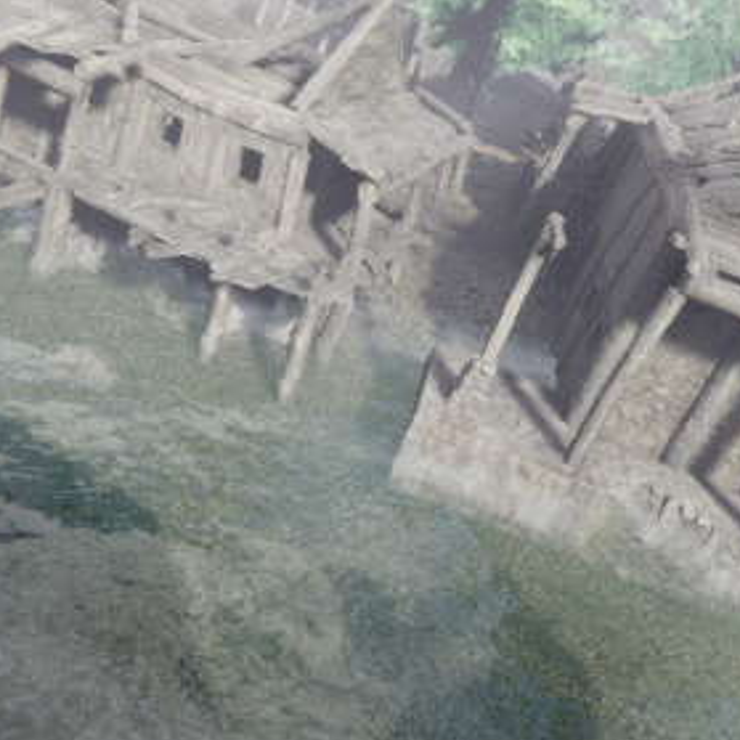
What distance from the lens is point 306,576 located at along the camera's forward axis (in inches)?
586

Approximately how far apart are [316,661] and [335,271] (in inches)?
374

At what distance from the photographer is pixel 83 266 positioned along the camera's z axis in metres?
22.1

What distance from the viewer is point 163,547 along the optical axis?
14.7 meters

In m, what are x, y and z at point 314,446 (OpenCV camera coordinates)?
(-1.18, 1.62, 18.75)

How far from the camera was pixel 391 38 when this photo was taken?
79.0 feet

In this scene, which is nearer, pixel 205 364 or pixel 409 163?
pixel 205 364

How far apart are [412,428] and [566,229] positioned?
1625cm

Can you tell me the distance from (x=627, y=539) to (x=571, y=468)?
2.17 meters

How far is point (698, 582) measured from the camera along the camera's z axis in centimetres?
1863

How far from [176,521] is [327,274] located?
310 inches

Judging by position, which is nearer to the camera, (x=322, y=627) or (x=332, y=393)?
(x=322, y=627)

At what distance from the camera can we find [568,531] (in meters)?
18.7

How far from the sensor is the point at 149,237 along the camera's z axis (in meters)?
20.3

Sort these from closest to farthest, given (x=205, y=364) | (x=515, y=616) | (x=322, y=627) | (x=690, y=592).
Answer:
(x=322, y=627) < (x=515, y=616) < (x=690, y=592) < (x=205, y=364)

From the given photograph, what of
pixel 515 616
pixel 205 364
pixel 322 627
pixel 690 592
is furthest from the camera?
pixel 205 364

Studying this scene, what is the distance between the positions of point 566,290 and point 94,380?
1537 cm

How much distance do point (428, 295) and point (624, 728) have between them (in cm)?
1450

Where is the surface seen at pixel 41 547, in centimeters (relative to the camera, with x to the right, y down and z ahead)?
(-517, 276, 1380)

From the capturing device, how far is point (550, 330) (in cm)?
2686

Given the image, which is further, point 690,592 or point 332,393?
point 332,393

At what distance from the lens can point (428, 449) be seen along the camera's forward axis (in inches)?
728

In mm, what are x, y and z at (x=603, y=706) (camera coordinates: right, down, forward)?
(4017, 5694, 14781)
